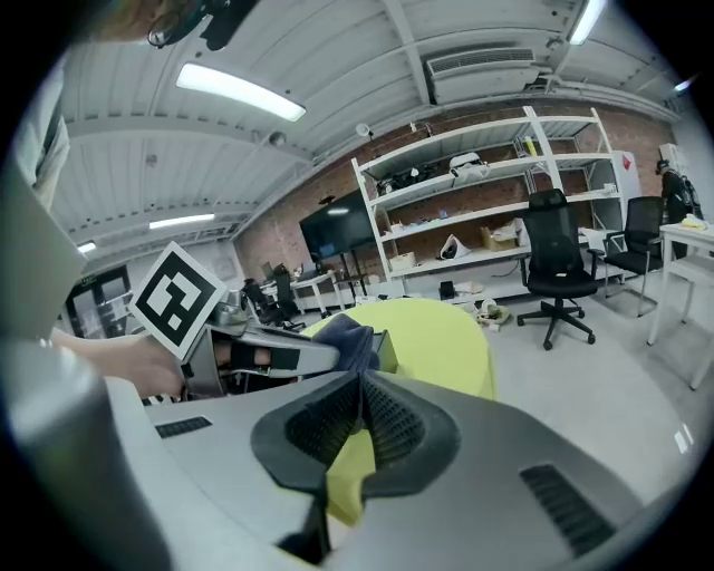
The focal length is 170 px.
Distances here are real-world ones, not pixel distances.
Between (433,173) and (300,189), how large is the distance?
2499 millimetres

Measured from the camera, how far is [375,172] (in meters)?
1.876

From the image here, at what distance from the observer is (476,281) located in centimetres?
211.9

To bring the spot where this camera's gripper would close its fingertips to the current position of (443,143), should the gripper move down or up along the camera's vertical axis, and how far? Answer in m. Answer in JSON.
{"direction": "up", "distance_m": 1.643}

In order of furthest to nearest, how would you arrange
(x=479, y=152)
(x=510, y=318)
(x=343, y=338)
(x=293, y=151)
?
1. (x=293, y=151)
2. (x=479, y=152)
3. (x=510, y=318)
4. (x=343, y=338)

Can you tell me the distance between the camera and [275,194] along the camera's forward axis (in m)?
3.105

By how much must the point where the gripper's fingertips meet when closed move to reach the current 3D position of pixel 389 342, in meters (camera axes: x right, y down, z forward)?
(0.061, 0.048, 0.202)

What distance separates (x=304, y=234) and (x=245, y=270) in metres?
3.252

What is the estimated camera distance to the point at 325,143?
2336mm

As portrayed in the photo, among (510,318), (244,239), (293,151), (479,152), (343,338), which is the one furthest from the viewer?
(244,239)

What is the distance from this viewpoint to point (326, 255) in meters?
2.586

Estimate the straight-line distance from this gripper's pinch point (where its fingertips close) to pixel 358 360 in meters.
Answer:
0.076

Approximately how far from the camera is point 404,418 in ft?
0.248

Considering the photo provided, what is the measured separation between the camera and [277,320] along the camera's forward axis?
8.480 feet

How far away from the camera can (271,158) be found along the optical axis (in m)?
2.240

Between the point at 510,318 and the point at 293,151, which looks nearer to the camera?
the point at 510,318

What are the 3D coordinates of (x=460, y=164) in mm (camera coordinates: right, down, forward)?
(984, -1245, 1315)

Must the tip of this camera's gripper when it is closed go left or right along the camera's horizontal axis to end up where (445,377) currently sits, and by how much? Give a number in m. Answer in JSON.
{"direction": "right", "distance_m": 0.155}

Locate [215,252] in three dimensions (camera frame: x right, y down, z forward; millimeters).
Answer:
(-4436, -1126, 4172)

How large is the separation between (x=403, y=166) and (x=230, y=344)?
2496mm

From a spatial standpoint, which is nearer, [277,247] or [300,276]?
[300,276]

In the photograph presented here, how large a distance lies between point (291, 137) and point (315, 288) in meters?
2.387

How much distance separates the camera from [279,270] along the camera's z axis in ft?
8.660

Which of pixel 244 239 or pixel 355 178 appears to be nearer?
pixel 355 178

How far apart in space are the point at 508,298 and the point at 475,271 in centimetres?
60.2

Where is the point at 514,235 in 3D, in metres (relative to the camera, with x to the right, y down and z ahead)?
(1.486, -0.519, 1.264)

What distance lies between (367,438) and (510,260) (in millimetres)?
2656
